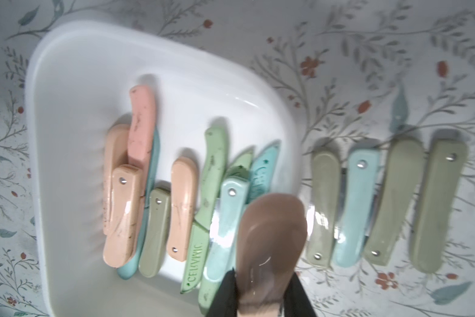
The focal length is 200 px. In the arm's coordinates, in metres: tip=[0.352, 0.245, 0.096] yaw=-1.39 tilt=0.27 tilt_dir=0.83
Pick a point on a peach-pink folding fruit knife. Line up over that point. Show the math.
Peach-pink folding fruit knife: pixel (269, 250)
Going straight down, the gripper lands at: (264, 283)
Gap right in the image ≈ 0.004 m
Gap up in the image ≈ 0.028 m
Image right, in the arm's axes = (cos(yaw), sin(yaw)) = (cos(-1.39), sin(-1.39)) = (0.180, -0.984)
Image up, in the arm's axes = (-sin(yaw), cos(yaw)) = (0.984, 0.180)
Move = gap right × image right + gap up × image up = 0.004 × (0.180, -0.984) + 0.028 × (0.984, 0.180) = (0.028, 0.001) m
Target = tip + move = (0.352, 0.245) + (0.028, 0.001) = (0.380, 0.246) m
Length of the move = √(0.028² + 0.001²) = 0.028 m
Lined up to begin with (within 0.02 m)? 0.028 ≥ 0.02, so no
